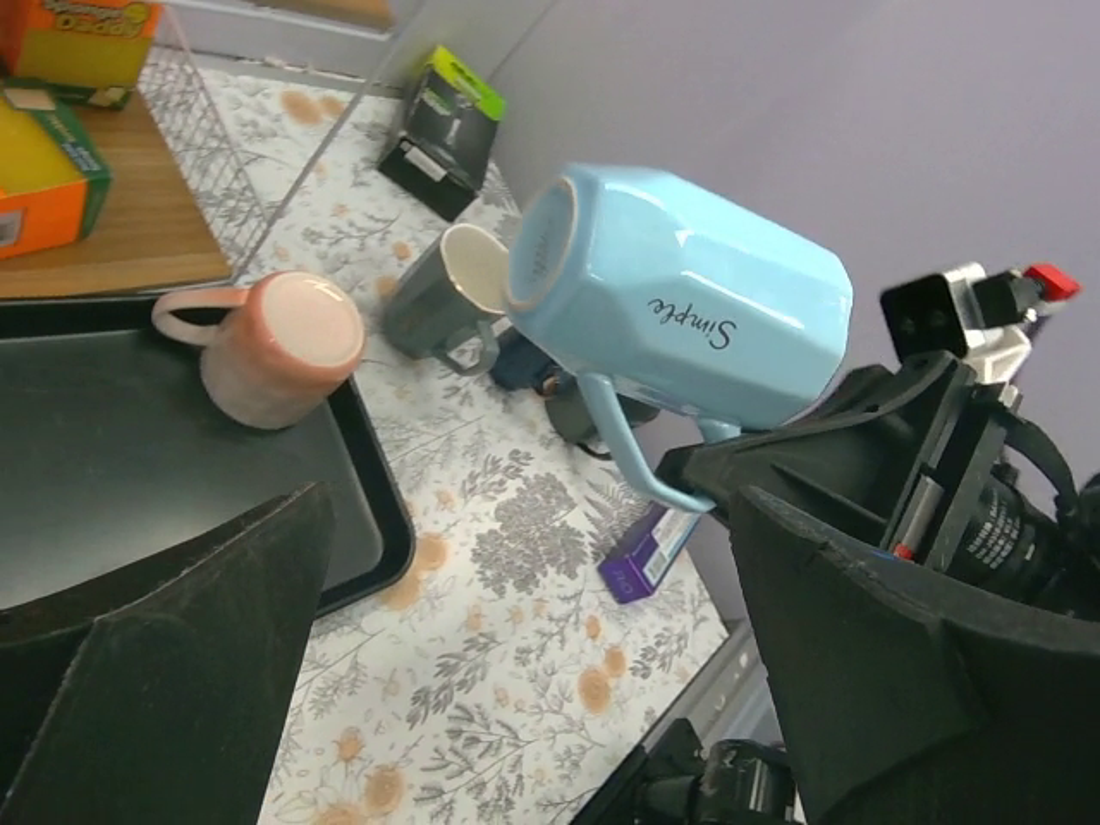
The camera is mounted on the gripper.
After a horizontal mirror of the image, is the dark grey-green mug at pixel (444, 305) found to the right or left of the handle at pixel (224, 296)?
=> left
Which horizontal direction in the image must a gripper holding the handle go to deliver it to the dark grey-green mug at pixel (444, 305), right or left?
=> right
